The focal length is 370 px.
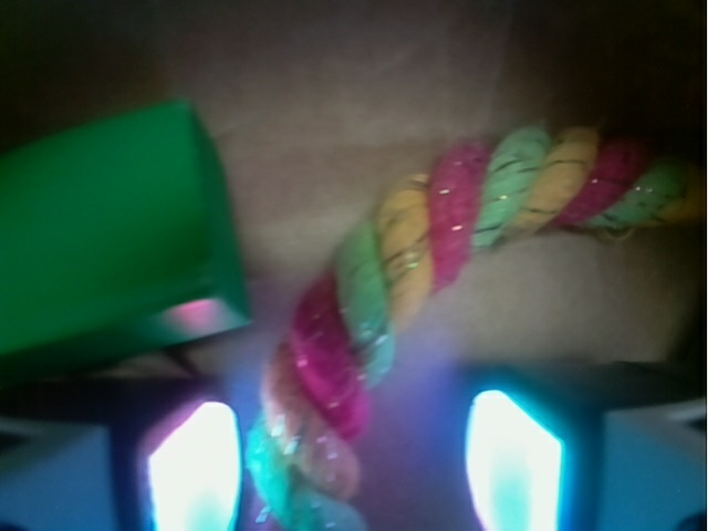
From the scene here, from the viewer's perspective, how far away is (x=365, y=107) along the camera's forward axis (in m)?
0.09

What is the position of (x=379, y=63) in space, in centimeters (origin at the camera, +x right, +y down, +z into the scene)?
(1.1, -5.1, 8.7)

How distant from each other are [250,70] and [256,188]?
2.8 cm

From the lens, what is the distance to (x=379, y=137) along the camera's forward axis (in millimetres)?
89

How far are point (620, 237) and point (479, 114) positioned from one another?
51 millimetres

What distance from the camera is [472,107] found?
0.09m

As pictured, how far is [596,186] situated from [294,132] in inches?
2.88

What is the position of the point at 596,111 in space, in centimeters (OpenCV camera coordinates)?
(6.9, -4.2, 9.0)

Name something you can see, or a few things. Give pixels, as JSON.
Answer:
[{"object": "multicolored rope", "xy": [443, 260]}, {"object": "green box", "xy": [111, 238]}]

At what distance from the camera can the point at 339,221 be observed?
89 mm

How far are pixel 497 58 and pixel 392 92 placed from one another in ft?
0.10

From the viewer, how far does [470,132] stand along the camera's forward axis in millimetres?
90

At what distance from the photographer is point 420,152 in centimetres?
9.0

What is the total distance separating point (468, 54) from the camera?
0.09m

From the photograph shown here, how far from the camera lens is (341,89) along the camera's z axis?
87 millimetres
